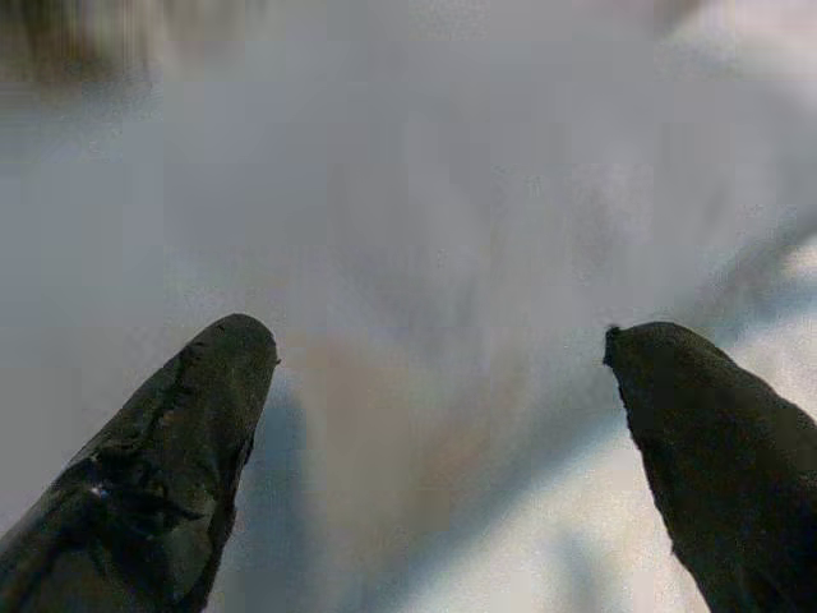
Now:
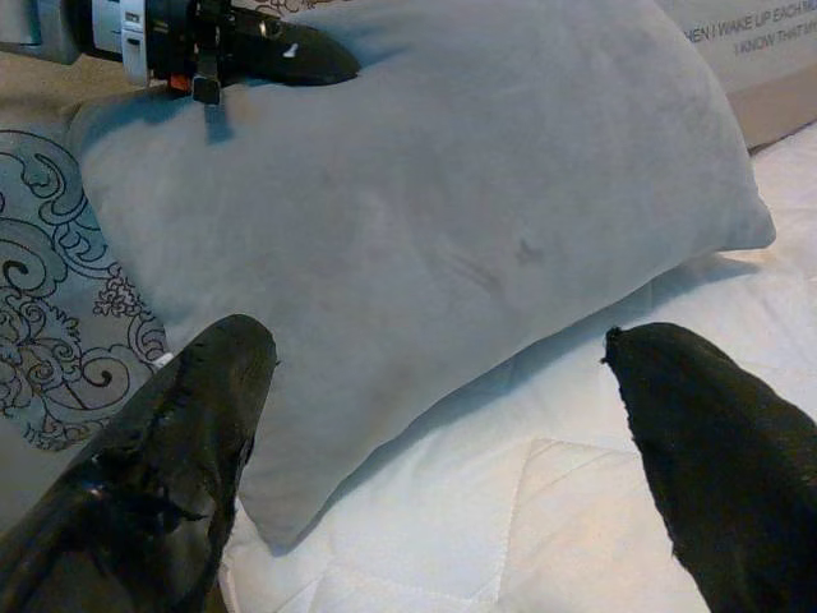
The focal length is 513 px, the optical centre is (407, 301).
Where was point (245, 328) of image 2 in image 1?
on the gripper
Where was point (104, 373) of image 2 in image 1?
out of view
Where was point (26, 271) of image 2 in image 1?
out of view
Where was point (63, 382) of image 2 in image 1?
out of view
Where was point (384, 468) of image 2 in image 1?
hidden
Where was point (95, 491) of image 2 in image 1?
on the gripper
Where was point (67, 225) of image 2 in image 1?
out of view
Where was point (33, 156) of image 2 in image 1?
out of view
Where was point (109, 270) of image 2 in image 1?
out of view
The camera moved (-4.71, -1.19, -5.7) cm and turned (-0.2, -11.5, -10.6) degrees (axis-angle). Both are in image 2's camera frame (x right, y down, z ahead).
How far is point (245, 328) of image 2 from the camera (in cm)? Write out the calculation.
In image 1: it moves with the camera, so can't triangulate
Depth by eye ~ 9.6 cm
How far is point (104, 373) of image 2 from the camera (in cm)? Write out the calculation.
In image 1: out of view, so can't triangulate
Depth by eye ~ 31.6 cm
